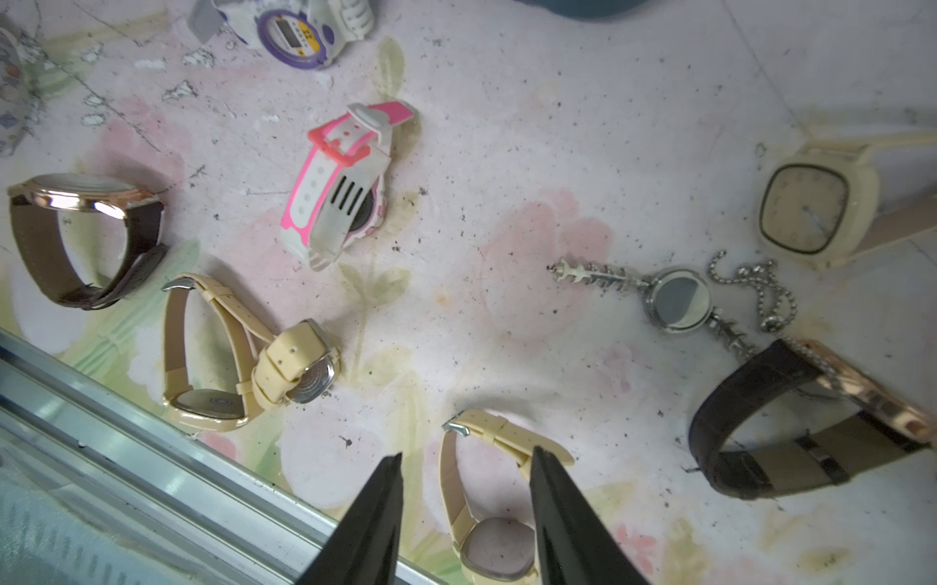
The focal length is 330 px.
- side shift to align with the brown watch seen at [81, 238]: left 22.4 centimetres
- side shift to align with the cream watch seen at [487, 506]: right 1.1 centimetres
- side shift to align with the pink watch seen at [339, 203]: left 5.8 centimetres
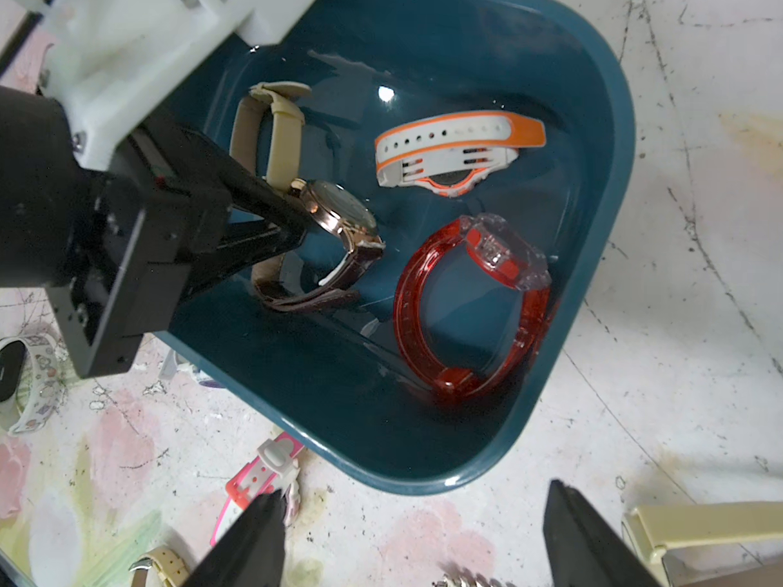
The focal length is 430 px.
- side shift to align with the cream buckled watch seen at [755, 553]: right 13.0 centimetres
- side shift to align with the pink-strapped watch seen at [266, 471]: left 7.1 centimetres
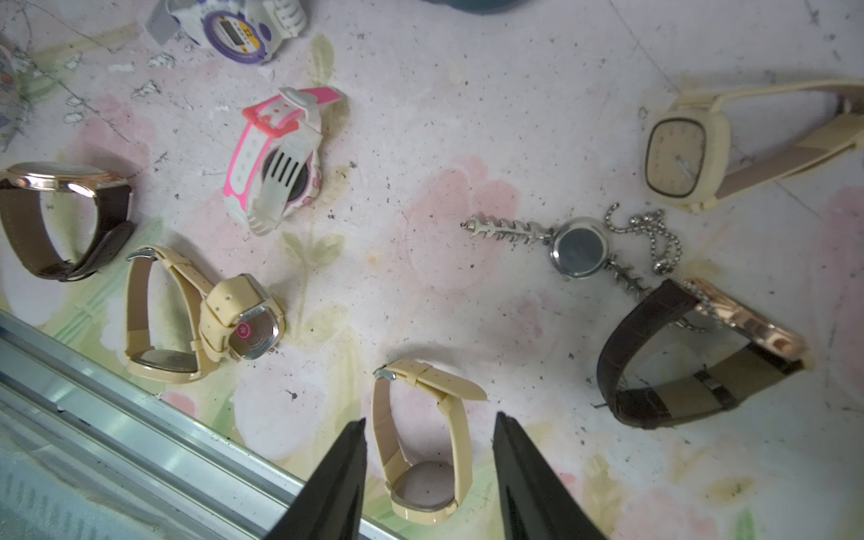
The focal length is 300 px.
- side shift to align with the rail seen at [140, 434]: left 19.3 centimetres
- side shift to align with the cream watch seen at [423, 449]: left 0.3 centimetres
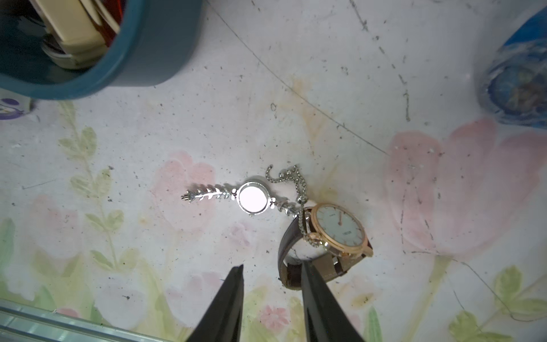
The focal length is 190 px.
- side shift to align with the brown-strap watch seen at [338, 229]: right 4.4 centimetres
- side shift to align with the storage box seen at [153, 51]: left 5.6 centimetres
